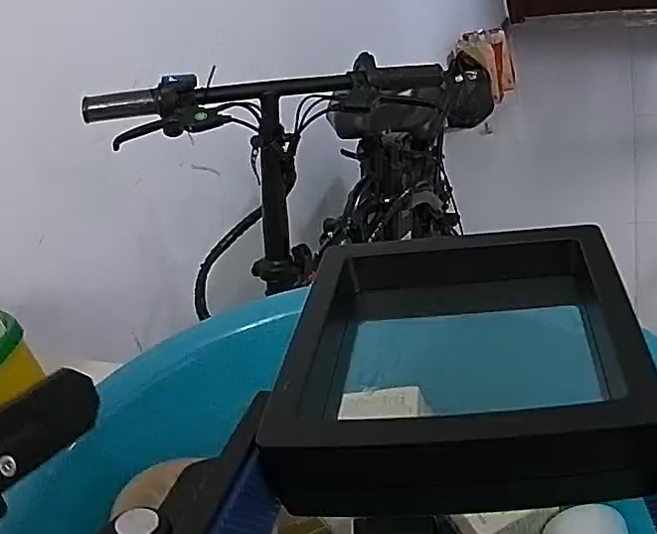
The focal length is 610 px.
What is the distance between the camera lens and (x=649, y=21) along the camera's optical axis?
311.9 cm

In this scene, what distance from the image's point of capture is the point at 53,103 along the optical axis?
0.893 metres

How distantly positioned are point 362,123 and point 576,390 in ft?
3.442

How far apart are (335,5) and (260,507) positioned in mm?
1786

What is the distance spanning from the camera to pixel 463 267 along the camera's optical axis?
13.8 centimetres

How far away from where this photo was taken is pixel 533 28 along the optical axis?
3.469 metres

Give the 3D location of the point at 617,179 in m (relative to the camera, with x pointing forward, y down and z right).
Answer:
(1.859, -0.292, 0.954)

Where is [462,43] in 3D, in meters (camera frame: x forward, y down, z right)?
(2.589, -1.013, 0.580)

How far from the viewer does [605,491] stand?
88 mm

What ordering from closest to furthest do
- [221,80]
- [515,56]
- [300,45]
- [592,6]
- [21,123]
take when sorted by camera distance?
1. [21,123]
2. [221,80]
3. [300,45]
4. [515,56]
5. [592,6]

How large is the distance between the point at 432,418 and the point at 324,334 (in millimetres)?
34

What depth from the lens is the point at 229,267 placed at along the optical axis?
1.306m

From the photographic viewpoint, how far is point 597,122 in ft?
7.346

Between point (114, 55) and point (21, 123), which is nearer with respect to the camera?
point (21, 123)

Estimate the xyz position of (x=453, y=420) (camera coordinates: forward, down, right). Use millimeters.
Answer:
(93, 24, 19)

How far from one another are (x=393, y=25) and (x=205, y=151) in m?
1.133

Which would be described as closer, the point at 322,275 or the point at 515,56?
the point at 322,275

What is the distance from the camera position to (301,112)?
0.819 meters

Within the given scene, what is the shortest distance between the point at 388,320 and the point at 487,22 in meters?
3.474

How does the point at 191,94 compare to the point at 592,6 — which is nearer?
the point at 191,94

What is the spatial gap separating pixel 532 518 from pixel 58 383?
0.648 feet

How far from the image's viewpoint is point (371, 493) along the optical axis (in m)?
0.097

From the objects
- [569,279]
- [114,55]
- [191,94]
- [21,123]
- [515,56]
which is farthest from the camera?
[515,56]
